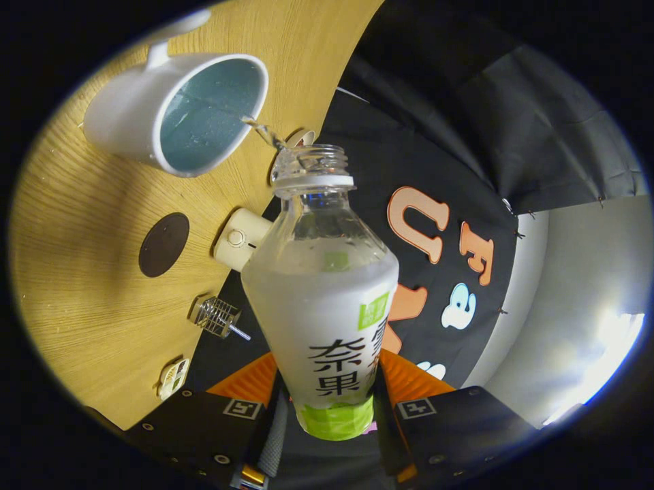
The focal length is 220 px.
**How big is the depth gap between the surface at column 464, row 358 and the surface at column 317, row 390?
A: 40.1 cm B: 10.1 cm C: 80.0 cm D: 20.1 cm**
C

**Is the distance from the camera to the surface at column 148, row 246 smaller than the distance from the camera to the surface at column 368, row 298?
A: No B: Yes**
A

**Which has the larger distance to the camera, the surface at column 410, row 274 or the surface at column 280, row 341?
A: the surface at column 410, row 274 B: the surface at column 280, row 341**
A

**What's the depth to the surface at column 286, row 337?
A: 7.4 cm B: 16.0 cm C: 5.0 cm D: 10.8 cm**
A

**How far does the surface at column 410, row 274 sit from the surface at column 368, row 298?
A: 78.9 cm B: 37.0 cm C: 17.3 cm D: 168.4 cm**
A

